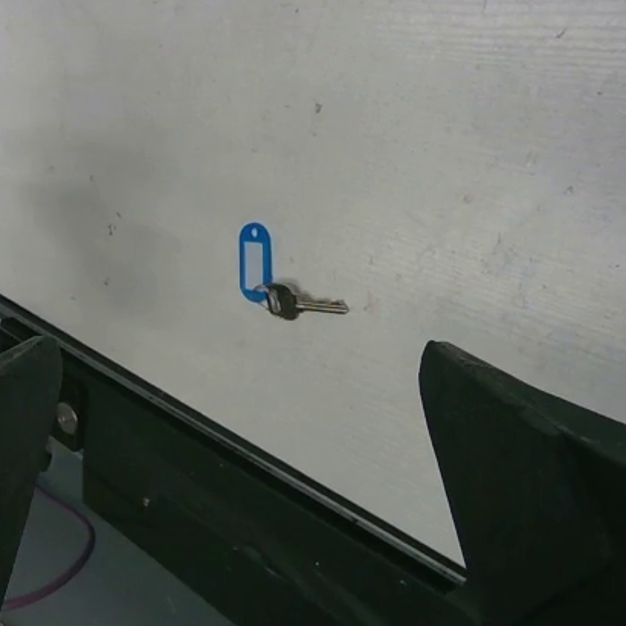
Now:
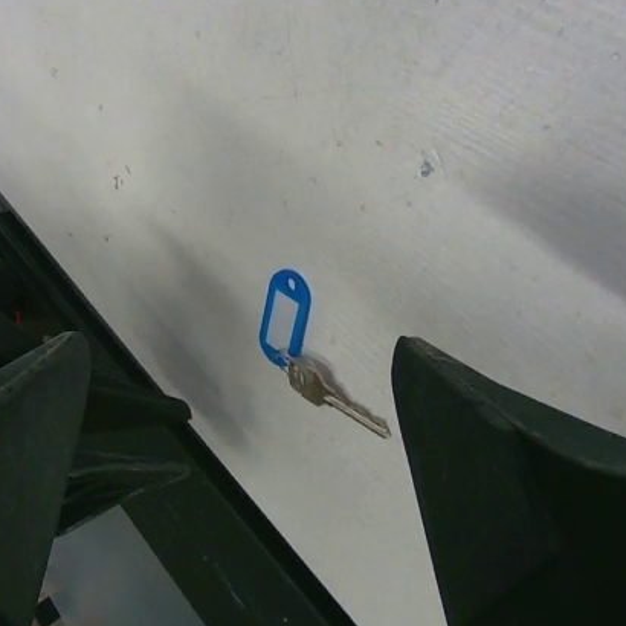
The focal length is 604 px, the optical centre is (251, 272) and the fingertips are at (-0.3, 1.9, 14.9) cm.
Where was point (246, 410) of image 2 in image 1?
[238, 362]
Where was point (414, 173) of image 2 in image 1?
[312, 114]
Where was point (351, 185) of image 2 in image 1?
[277, 140]
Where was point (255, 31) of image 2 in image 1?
[195, 74]
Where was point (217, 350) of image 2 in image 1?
[207, 320]
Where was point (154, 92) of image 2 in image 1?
[132, 145]
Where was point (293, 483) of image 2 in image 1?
[290, 404]
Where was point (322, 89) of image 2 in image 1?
[245, 89]
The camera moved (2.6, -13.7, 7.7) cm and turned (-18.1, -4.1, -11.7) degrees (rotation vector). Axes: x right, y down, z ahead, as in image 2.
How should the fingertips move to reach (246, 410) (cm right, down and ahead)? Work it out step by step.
Same point in image 1: (238, 362)
Lens distortion: small
Corrected for the turn = (238, 362) rotated by (18.1, 4.1, 11.7) degrees = (283, 171)
Disparity in y = 171 − 410 = -239 px
Pixels from centre = 171 − 272 = -101 px
Depth = (focal length × move down − pixels from centre × move ahead) / disparity = (604 × (-13.7) − (-101) × 7.7) / (-239) = (-8274.8 − (-777.7)) / (-239) = -7497.1 / (-239) = 31.4 cm
Right of the camera = (x − centre x) × depth / focal length = (246 − 251) × 31.4 / 604 = -0.3 cm
Down from the camera = (y − centre y) × depth / focal length = (410 − 272) × 31.4 / 604 = 7.2 cm
From the fingertips = (right, down, depth) − fingertips = (-0.3, 7.2, 31.4) − (-0.3, 1.9, 14.9) = (0.0, 5.3, 16.5) cm
Would closing now pinch that exact spot? no
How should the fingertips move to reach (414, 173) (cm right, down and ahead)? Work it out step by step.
Same point in image 1: (312, 114)
Lens distortion: small
Corrected for the turn = (312, 114) rotated by (18.1, 4.1, 11.7) degrees = (426, -95)
Disparity in y = -95 − 173 = -268 px
Pixels from centre = -95 − 272 = -367 px
Depth = (focal length × move down − pixels from centre × move ahead) / disparity = (604 × (-13.7) − (-367) × 7.7) / (-268) = (-8274.8 − (-2825.9)) / (-268) = -5448.9 / (-268) = 20.3 cm
Right of the camera = (x − centre x) × depth / focal length = (414 − 251) × 20.3 / 604 = 5.5 cm
Down from the camera = (y − centre y) × depth / focal length = (173 − 272) × 20.3 / 604 = -3.3 cm
From the fingertips = (right, down, depth) − fingertips = (5.5, -3.3, 20.3) − (-0.3, 1.9, 14.9) = (5.8, -5.2, 5.4) cm
Would closing now pinch that exact spot? no
